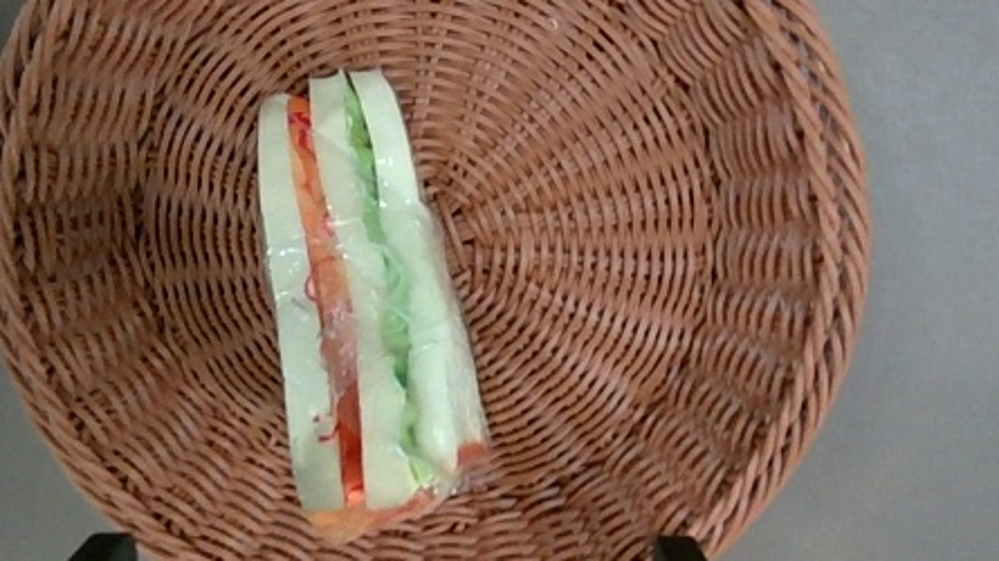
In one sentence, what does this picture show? The picture shows a plastic-wrapped sandwich lying in a round wicker basket on a grey surface, seen from above.
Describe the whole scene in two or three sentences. A sandwich in clear plastic wrap, with white bread and layers of orange-red and green filling, lies in a round brown wicker basket. The basket sits on a plain grey surface. Two dark gripper tips show at the bottom edge of the view.
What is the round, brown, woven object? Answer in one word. Basket
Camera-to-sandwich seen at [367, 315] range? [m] About 0.246 meters
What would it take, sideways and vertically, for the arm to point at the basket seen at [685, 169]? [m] Right: 0.091 meters and up: 0.063 meters
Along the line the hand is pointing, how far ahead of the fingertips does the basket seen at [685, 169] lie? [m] About 0.159 meters
